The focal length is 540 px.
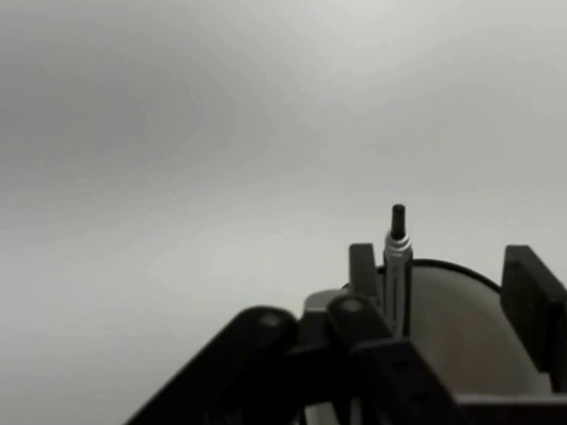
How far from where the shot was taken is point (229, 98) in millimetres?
326

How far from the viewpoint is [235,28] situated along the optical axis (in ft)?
1.125

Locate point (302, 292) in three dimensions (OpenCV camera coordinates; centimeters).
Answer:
(1.0, 4.3, 29.0)

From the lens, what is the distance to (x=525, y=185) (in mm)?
323

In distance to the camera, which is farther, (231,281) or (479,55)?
(479,55)

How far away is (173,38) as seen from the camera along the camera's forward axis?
13.24 inches

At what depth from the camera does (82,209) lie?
0.296m

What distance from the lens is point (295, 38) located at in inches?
13.58

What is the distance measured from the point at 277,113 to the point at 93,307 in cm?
14.5

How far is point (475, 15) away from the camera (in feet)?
1.196

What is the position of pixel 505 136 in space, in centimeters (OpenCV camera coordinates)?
(14.2, -4.8, 33.4)

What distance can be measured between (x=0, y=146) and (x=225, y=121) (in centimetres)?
11.7

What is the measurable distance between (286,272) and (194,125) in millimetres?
100

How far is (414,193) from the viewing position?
315 mm

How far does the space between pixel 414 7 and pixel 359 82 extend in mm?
74

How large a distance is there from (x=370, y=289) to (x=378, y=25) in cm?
26.5

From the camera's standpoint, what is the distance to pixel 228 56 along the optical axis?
1.103 feet

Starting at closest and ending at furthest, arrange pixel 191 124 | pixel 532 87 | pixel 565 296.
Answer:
pixel 565 296 < pixel 191 124 < pixel 532 87

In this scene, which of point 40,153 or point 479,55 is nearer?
point 40,153

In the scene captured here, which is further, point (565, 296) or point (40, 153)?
point (40, 153)

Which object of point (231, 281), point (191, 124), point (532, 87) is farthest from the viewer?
point (532, 87)

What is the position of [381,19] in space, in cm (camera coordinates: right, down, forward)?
(6.5, -12.8, 35.6)

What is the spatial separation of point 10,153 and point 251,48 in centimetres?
14.5
